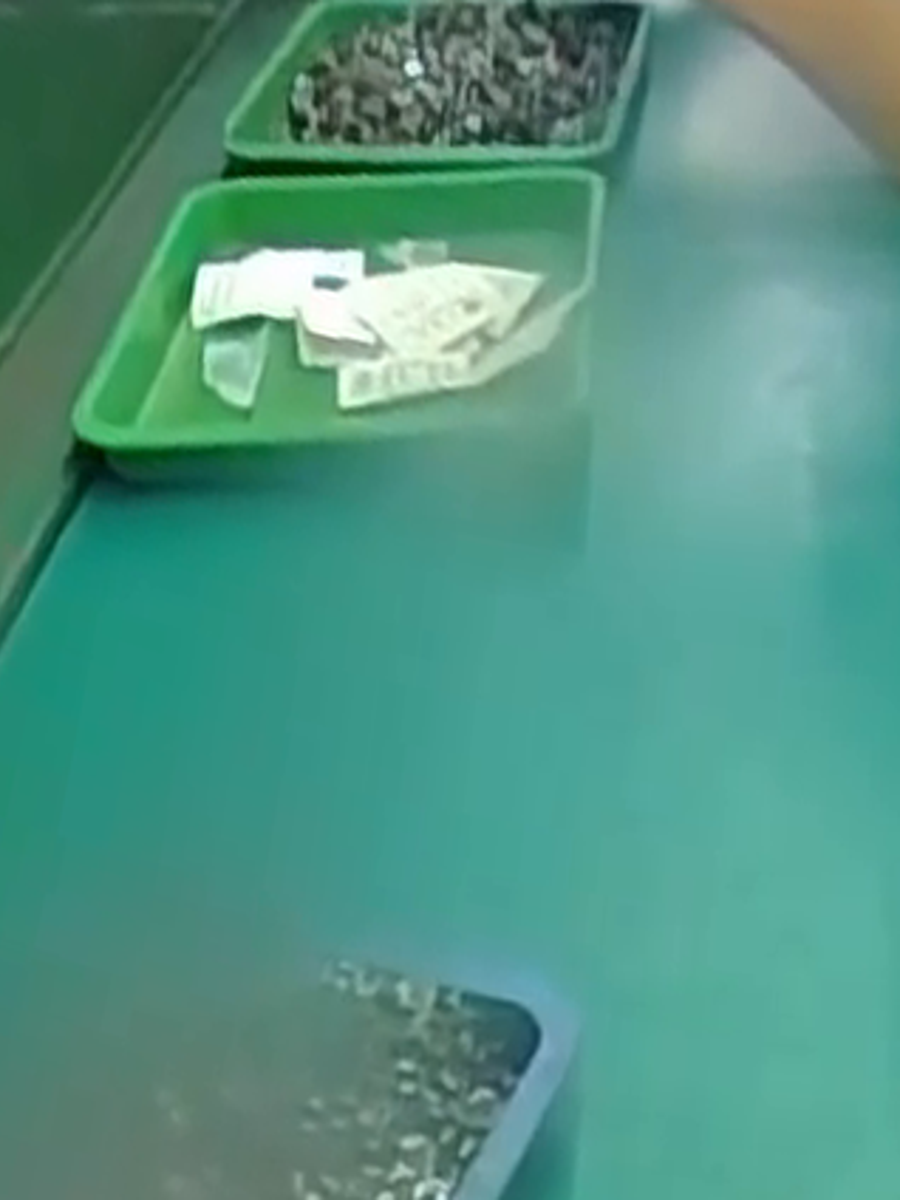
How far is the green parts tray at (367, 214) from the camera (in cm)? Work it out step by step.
Edges: (76, 400), (584, 374)
Physical size ≈ 18.3 cm
Apparent size = sqrt((584 - 76)^2 + (400 - 374)^2) = 509 px
Focal length ≈ 2110 px
Distance from the camera = focal length * physical size / apparent size = 2110 * 18.3 / 509 = 75.9 cm
